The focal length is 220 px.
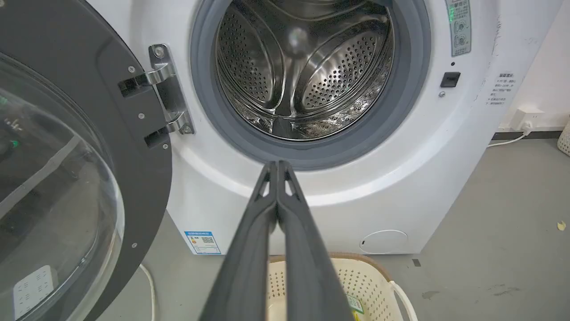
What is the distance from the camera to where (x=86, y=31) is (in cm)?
21.0

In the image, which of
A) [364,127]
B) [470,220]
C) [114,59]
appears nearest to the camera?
[114,59]

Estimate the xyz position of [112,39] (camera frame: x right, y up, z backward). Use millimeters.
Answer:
(-185, 127, -230)

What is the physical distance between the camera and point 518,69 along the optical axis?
27.2 cm

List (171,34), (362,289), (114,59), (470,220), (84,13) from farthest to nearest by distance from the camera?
1. (470,220)
2. (362,289)
3. (171,34)
4. (114,59)
5. (84,13)

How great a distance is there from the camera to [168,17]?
275 mm

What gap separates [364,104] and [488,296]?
0.56m

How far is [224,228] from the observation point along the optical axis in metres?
0.52

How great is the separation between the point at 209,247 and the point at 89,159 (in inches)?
15.90

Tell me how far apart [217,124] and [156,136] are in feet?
0.30

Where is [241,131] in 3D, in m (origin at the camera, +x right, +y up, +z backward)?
(-0.073, 0.043, -0.398)

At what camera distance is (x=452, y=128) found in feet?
1.11

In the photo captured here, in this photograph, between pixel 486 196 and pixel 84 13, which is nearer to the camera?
pixel 84 13

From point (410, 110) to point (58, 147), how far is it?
0.47m

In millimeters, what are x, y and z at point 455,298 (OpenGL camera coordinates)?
(419, -345, -495)

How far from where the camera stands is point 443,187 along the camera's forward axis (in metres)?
0.41

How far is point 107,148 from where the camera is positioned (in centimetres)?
25.5

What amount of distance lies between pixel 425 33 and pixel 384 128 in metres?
0.14

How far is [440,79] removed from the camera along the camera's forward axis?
0.31 meters

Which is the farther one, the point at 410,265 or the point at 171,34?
the point at 410,265

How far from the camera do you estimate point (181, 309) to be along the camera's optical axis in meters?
0.52

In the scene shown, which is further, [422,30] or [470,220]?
[470,220]

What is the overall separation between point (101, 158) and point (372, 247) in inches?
22.80
